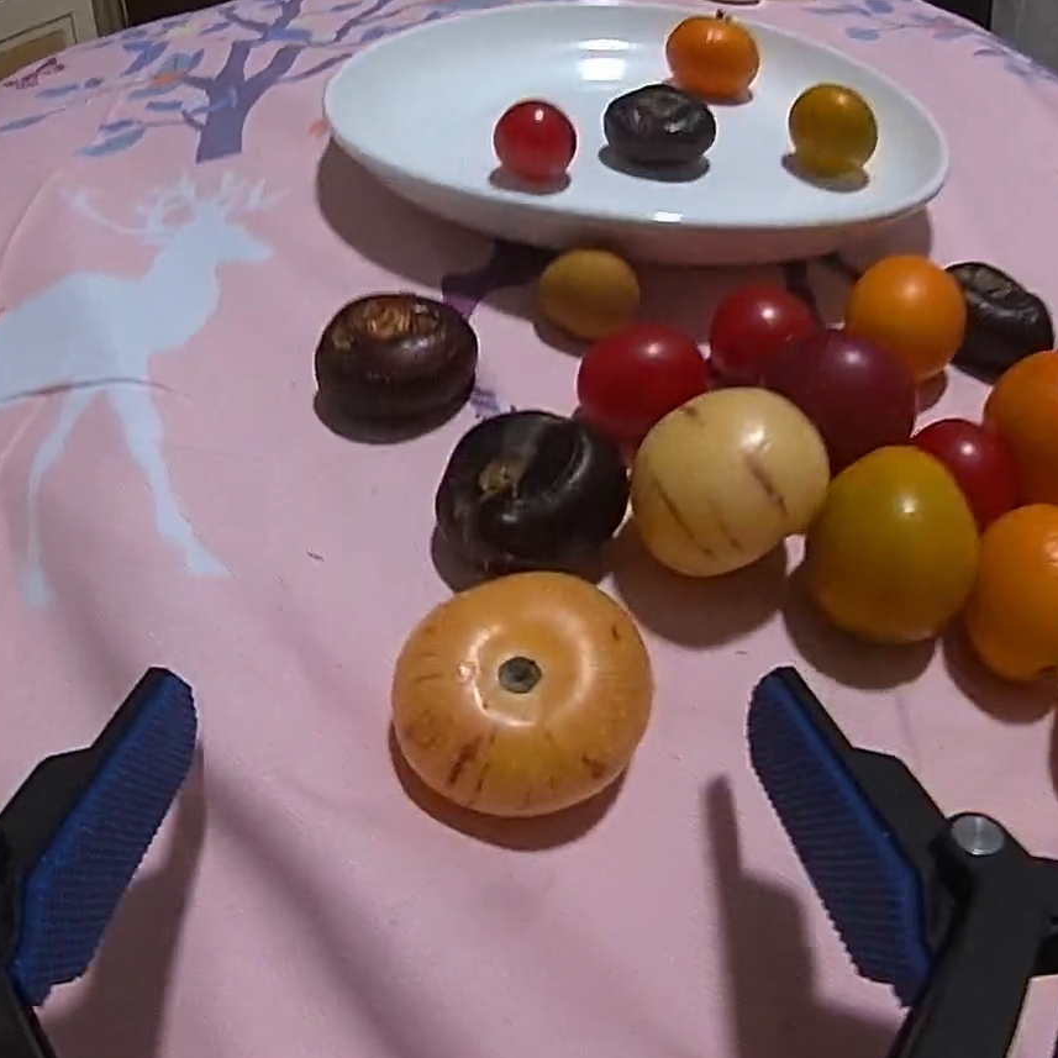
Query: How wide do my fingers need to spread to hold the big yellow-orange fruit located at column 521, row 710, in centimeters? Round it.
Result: 4 centimeters
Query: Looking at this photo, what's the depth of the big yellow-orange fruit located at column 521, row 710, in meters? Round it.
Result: 0.11 meters
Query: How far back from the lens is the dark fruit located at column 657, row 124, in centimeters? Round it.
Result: 25 centimeters
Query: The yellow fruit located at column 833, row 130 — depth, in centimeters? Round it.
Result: 24 centimeters
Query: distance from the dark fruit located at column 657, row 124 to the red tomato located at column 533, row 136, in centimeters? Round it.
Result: 5 centimeters
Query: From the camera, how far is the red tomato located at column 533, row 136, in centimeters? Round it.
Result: 25 centimeters
